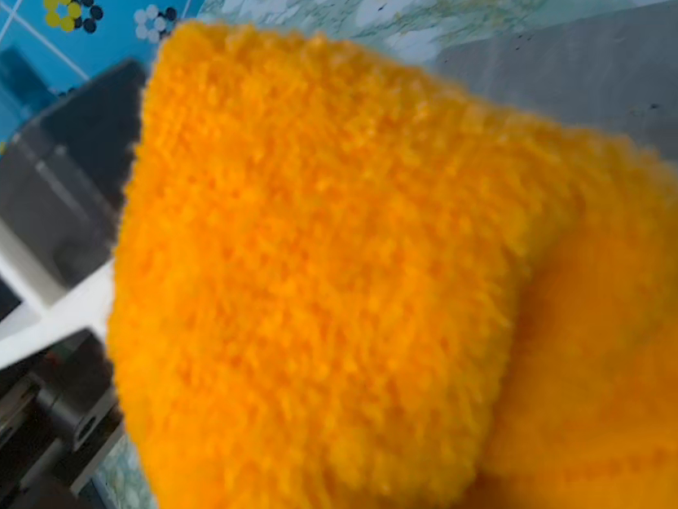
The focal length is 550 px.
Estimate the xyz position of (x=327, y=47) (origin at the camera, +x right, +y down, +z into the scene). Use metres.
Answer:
(-0.002, -0.022, 0.061)

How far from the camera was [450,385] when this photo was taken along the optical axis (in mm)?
54

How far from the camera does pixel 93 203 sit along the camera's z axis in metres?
0.075

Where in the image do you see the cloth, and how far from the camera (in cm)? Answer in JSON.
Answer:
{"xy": [372, 345], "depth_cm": 5.5}

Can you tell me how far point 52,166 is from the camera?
73mm

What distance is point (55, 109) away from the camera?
71 millimetres

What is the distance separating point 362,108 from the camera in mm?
57

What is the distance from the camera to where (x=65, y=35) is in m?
0.636

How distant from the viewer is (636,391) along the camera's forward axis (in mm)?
60

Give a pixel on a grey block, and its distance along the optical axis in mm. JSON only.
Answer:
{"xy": [624, 73], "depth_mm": 289}

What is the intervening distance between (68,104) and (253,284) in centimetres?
4.1

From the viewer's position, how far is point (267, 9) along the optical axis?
0.579 m

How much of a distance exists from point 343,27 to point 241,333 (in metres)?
0.476

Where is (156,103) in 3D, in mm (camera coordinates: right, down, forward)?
(-21, -16, 60)

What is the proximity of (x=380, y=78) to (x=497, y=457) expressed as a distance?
3.9 centimetres

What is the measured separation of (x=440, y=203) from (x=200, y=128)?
0.086ft
